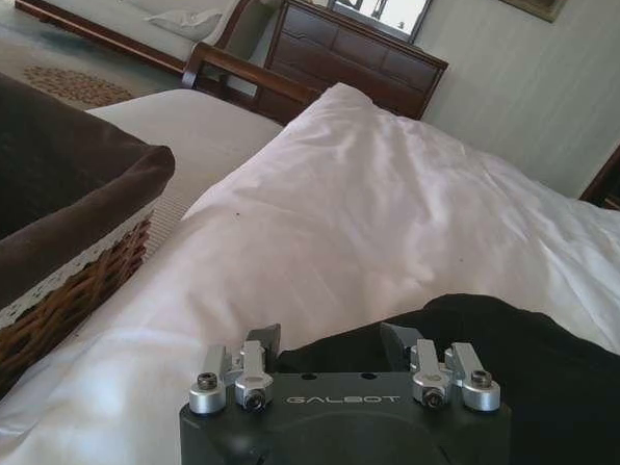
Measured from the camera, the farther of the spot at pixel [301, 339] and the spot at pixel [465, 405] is the spot at pixel [301, 339].
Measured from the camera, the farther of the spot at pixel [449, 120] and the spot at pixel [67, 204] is the spot at pixel [449, 120].
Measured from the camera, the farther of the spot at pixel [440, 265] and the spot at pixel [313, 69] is the spot at pixel [313, 69].
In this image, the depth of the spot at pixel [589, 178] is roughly 129.6 inches.
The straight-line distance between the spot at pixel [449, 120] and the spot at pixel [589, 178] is 48.4 inches.
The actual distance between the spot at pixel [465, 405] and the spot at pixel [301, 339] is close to 4.5 inches.
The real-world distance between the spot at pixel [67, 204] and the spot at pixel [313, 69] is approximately 105.4 inches.
